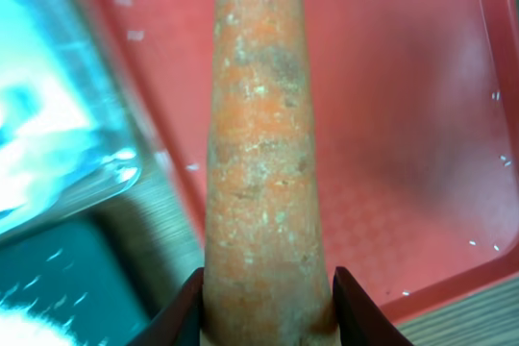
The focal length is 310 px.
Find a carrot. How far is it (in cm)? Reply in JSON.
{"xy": [268, 307], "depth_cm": 7.2}
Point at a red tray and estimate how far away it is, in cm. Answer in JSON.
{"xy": [434, 190], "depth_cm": 27.8}
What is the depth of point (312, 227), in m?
0.079
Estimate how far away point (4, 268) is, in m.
0.264
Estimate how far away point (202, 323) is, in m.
0.079
